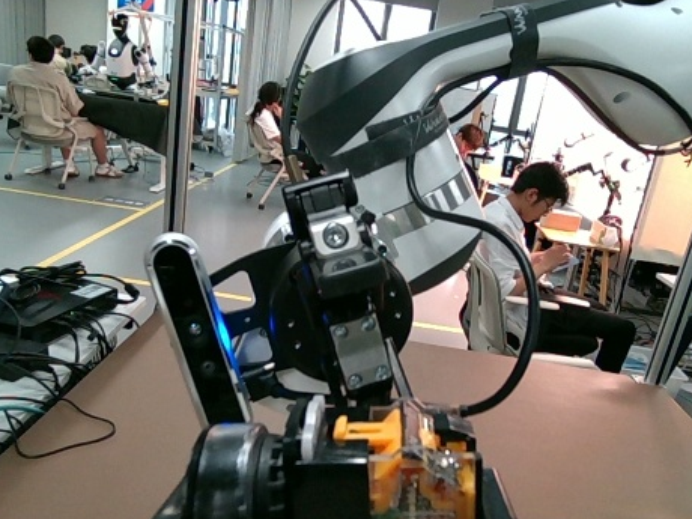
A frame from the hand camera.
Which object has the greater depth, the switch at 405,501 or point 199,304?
point 199,304
